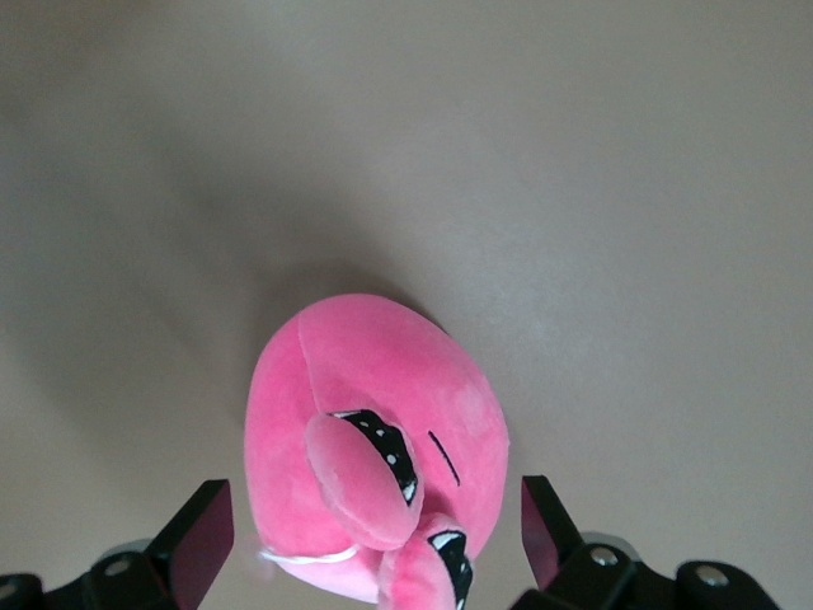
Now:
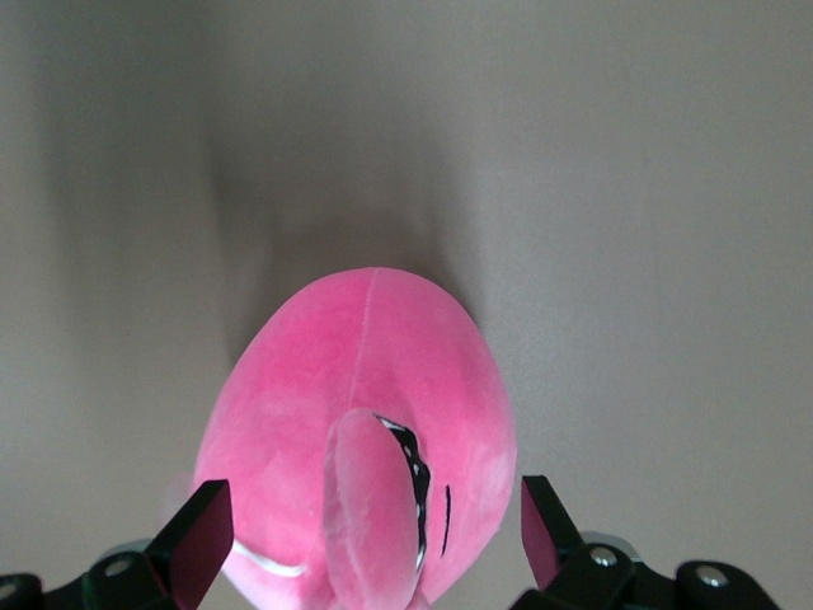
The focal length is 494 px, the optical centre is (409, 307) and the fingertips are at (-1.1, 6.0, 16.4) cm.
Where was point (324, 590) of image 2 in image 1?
[375, 552]
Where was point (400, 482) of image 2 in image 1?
[355, 445]
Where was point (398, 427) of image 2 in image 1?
[353, 412]
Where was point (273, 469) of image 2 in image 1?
[296, 493]
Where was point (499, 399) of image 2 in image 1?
[438, 348]
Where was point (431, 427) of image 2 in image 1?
[390, 398]
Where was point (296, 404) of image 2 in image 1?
[287, 439]
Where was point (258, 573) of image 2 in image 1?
[330, 569]
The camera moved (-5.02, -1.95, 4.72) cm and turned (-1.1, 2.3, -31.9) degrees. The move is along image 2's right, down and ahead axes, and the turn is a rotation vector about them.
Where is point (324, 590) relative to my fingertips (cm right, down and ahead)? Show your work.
Match in image 1: (375, 552)
Lens distortion: small
Without the rotation = (375, 552) rotated by (1.1, -2.3, 31.9) degrees = (234, 483)
Parallax in y = 483 − 590 = -107 px
Pixels from centre = 483 − 307 = 176 px
Depth = (focal length × move down − pixels from centre × move ahead) ÷ parallax = (494 × (-1.95) − 176 × 4.72) ÷ (-107) = (-963.3 − 830.72) ÷ (-107) = -1794.02 ÷ (-107) = 16.8 cm
Right of the camera = (x − centre x) × depth ÷ focal length = (324 − 409) × 16.8 ÷ 494 = -2.9 cm
Down from the camera = (y − centre y) × depth ÷ focal length = (590 − 307) × 16.8 ÷ 494 = 9.6 cm
Offset = (right, down, depth) − fingertips = (-2.9, 9.6, 16.8) − (-1.1, 6.0, 16.4) = (-1.8, 3.6, 0.4) cm
Would the fingertips close on that exact spot? no
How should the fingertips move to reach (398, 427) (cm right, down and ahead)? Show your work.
Match in image 1: (353, 412)
Lens distortion: small
Without the rotation = (353, 412) rotated by (1.1, -2.3, 31.9) degrees = (289, 352)
Parallax in x = 289 − 398 = -109 px
Pixels from centre = 289 − 409 = -120 px
Depth = (focal length × move right − pixels from centre × move ahead) ÷ parallax = (494 × (-5.02) − (-120) × 4.72) ÷ (-109) = (-2479.88 − (-566.4)) ÷ (-109) = -1913.48 ÷ (-109) = 17.6 cm
Right of the camera = (x − centre x) × depth ÷ focal length = (398 − 409) × 17.6 ÷ 494 = -0.4 cm
Down from the camera = (y − centre y) × depth ÷ focal length = (427 − 307) × 17.6 ÷ 494 = 4.3 cm
Offset = (right, down, depth) − fingertips = (-0.4, 4.3, 17.6) − (-1.1, 6.0, 16.4) = (0.7, -1.7, 1.2) cm
Would the fingertips close on that exact spot? maybe
